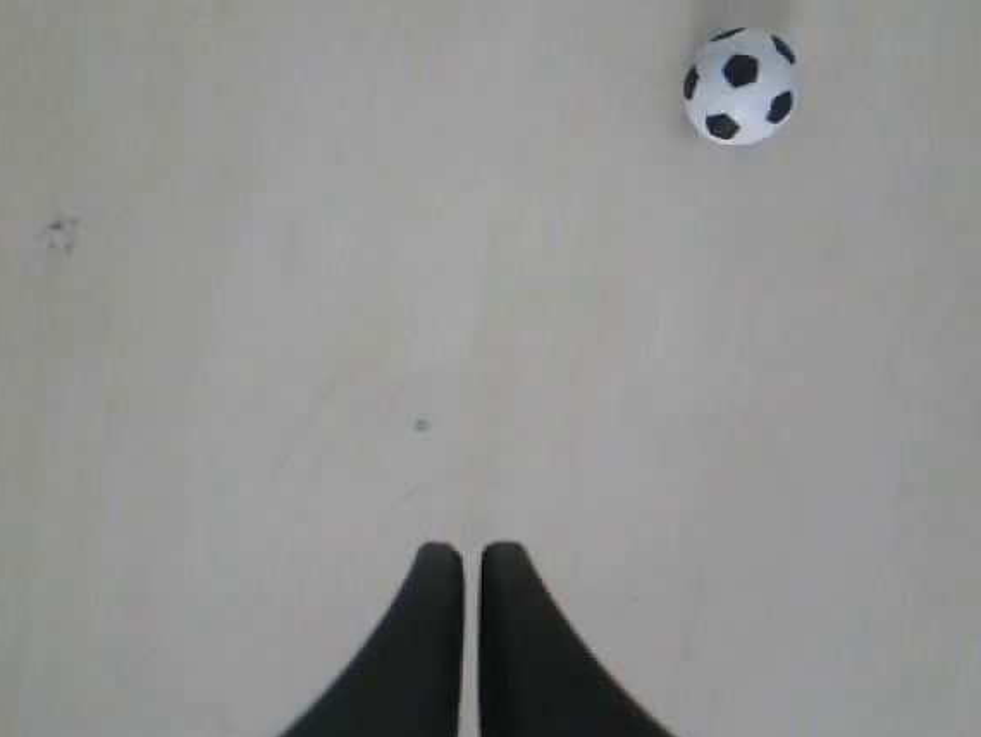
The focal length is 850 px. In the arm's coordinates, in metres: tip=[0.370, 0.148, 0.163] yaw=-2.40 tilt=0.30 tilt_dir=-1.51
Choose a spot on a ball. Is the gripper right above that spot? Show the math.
Ball: at (740, 78)
Where the gripper would land: (375, 409)
Offset right in the image ≈ 0.118 m
Offset up in the image ≈ 0.113 m
Image right, in the arm's axes = (cos(yaw), sin(yaw)) = (cos(-2.40), sin(-2.40)) = (-0.737, -0.675)
Image up, in the arm's axes = (-sin(yaw), cos(yaw)) = (0.675, -0.737)
Move = offset right * image right + offset up * image up = 0.118 * (-0.737, -0.675) + 0.113 * (0.675, -0.737) = (-0.011, -0.163) m
Goal = tip + move = (0.370, 0.148) + (-0.011, -0.163) = (0.359, -0.015) m
Length of the move = sqrt((-0.011)^2 + (-0.163)^2) = 0.163 m
Lined up (within 0.02 m)? 0.163 >= 0.02, so no
